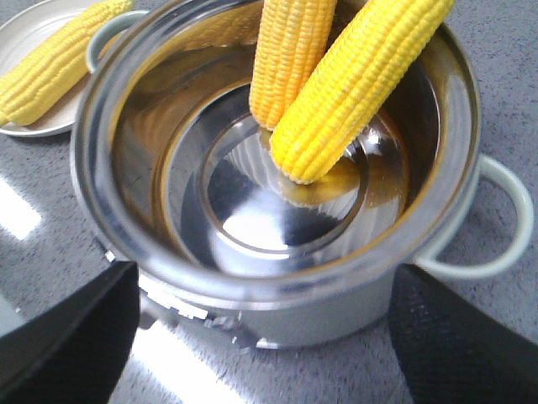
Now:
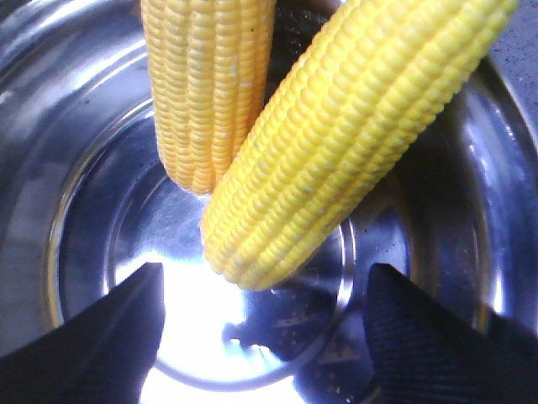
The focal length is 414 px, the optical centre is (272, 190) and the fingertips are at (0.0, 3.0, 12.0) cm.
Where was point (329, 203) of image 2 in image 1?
[356, 101]
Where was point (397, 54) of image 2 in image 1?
[397, 10]
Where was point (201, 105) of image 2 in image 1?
[288, 52]
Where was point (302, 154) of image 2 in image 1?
[345, 68]
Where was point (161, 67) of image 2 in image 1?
[270, 29]
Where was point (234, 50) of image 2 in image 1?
[313, 19]
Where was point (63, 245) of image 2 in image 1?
[179, 151]
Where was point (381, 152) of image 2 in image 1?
[387, 68]
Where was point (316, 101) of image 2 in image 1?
[356, 37]
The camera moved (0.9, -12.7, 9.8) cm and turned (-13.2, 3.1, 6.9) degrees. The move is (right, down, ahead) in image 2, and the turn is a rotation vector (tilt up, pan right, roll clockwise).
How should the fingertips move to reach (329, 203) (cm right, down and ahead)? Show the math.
Match in image 1: (356, 101)
Lens distortion: small
Corrected for the turn = (356, 101) rotated by (13.2, -3.1, -6.9) degrees = (321, -14)
Shift in y = -14 - 203 = -217 px
Pixels from centre = -14 - 190 = -204 px
Depth = (focal length · move down - pixels from centre · move ahead) / shift = (414 · (-12.7) - (-204) · 9.8) / (-217) = (-5257.8 - (-1999.2)) / (-217) = -3258.6 / (-217) = 15.0 cm
Right of the camera = (x - centre x) · depth / focal length = (329 - 272) · 15.0 / 414 = 2.1 cm
Down from the camera = (y - centre y) · depth / focal length = (203 - 190) · 15.0 / 414 = 0.5 cm
From the fingertips = (right, down, depth) - fingertips = (2.1, 0.5, 15.0) - (0.0, 3.0, 12.0) = (2.1, -2.5, 3.0) cm
Between the fingers? no
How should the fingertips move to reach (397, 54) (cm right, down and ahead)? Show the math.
Match in image 1: (397, 10)
Lens distortion: small
Corrected for the turn = (397, 10) rotated by (13.2, -3.1, -6.9) degrees = (358, -130)
Shift in y = -130 - 54 = -184 px
Pixels from centre = -130 - 190 = -320 px
Depth = (focal length · move down - pixels from centre · move ahead) / shift = (414 · (-12.7) - (-320) · 9.8) / (-184) = (-5257.8 - (-3136)) / (-184) = -2121.8 / (-184) = 11.5 cm
Right of the camera = (x - centre x) · depth / focal length = (397 - 272) · 11.5 / 414 = 3.5 cm
Down from the camera = (y - centre y) · depth / focal length = (54 - 190) · 11.5 / 414 = -3.8 cm
From the fingertips = (right, down, depth) - fingertips = (3.5, -3.8, 11.5) - (0.0, 3.0, 12.0) = (3.5, -6.8, -0.5) cm
Between the fingers? no
